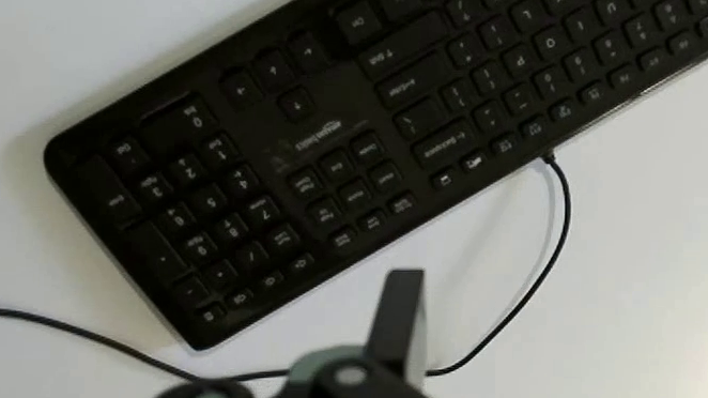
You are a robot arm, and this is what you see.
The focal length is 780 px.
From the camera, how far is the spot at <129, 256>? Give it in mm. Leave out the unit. 433
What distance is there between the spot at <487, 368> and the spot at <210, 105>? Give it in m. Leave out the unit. 0.244
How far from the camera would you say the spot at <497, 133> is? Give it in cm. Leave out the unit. 42.6
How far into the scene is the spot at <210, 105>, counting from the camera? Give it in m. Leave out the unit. 0.411
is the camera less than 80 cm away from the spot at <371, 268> yes
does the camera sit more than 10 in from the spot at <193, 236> yes
